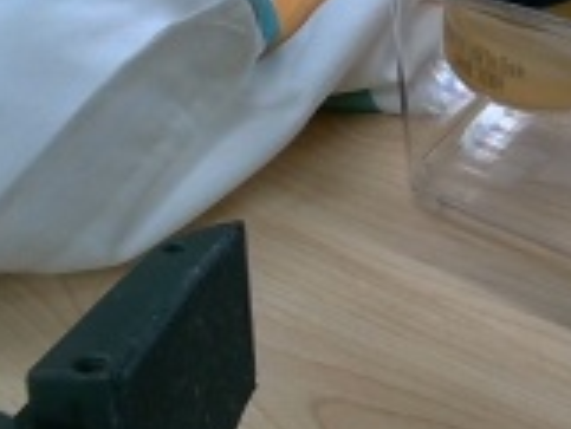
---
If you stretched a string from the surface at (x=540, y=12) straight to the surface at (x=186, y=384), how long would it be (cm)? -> 13.1 centimetres
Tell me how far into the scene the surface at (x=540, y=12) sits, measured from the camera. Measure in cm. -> 17.1 centimetres
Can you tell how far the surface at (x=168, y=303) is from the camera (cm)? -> 7.8 centimetres
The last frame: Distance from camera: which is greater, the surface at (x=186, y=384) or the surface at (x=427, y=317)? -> the surface at (x=427, y=317)
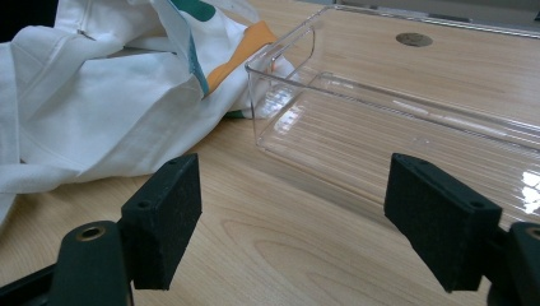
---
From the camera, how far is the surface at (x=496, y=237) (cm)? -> 6.7 centimetres
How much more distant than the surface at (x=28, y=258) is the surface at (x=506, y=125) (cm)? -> 7.5 centimetres
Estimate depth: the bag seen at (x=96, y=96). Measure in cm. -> 27.5 centimetres
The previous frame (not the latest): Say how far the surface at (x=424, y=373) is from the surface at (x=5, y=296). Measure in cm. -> 12.5 centimetres
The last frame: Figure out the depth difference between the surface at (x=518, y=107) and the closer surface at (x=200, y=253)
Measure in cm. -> 9.5 centimetres
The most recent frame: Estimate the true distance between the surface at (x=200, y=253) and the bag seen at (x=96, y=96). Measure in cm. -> 20.1 centimetres
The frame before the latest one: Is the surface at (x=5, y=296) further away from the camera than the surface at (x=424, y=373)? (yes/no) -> yes
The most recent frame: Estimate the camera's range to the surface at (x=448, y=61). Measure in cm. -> 34.7 centimetres
